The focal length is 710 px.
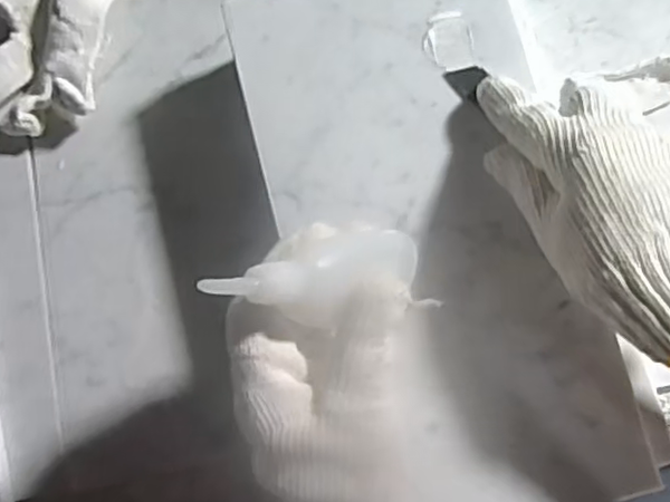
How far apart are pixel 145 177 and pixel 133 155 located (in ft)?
0.054

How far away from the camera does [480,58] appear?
36.5 cm

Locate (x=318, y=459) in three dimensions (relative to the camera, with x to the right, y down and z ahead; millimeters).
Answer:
(-5, 81, 286)

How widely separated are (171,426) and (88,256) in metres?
0.119

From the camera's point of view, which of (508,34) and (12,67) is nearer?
(508,34)

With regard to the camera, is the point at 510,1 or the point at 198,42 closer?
the point at 510,1

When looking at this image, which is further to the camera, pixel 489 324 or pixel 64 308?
pixel 64 308

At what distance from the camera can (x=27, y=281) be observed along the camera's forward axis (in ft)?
1.591

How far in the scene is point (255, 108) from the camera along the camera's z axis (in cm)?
38.8

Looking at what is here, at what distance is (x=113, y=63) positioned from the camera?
487 mm

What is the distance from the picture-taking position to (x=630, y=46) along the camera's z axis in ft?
1.383

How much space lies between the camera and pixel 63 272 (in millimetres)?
481

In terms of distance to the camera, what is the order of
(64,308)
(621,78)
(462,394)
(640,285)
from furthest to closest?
1. (64,308)
2. (621,78)
3. (462,394)
4. (640,285)

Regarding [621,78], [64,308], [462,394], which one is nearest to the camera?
[462,394]

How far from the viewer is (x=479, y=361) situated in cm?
34.9

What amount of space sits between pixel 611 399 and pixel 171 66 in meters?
0.338

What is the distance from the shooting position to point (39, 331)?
1.572 ft

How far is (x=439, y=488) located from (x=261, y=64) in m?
0.237

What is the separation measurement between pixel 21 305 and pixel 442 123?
0.293m

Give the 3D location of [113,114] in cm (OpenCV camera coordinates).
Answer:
(-13.7, -8.8, 48.1)

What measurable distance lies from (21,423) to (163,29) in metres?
0.260

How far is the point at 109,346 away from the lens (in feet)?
1.530

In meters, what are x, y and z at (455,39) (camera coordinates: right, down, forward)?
(0.065, -0.112, 0.370)
